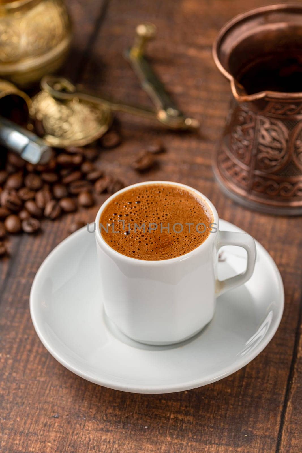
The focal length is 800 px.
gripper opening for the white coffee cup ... 0.074 m
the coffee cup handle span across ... 0.018 m
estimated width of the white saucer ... 0.116 m
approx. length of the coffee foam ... 0.053 m
